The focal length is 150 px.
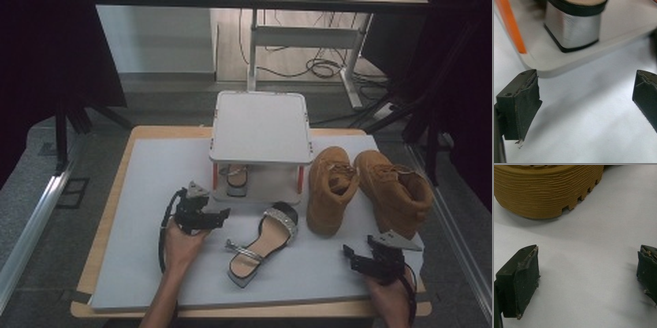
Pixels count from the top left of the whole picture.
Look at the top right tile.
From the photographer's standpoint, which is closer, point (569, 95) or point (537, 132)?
point (537, 132)

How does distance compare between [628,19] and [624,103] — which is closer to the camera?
[624,103]

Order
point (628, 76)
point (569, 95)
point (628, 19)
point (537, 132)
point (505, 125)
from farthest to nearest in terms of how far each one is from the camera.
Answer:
point (628, 19) → point (628, 76) → point (569, 95) → point (537, 132) → point (505, 125)

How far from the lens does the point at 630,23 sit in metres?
0.202

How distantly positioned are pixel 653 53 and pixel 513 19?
0.169m

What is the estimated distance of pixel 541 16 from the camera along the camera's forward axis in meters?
0.185

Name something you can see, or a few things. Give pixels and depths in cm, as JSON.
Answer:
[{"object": "orange post", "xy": [512, 26], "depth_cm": 13.2}]

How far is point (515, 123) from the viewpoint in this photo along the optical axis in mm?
72

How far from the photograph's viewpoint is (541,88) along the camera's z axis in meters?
0.141

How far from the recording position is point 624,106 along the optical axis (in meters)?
0.143

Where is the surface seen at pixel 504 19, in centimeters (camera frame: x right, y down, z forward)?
(-6.5, -5.7, 13.6)

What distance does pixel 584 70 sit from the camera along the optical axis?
6.27 inches

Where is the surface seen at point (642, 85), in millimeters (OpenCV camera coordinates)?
(42, 2, 92)

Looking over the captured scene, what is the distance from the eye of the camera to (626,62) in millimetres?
175

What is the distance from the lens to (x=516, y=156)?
0.358ft

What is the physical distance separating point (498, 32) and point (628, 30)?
0.525ft

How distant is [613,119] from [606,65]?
0.063m

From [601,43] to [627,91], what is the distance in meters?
0.063
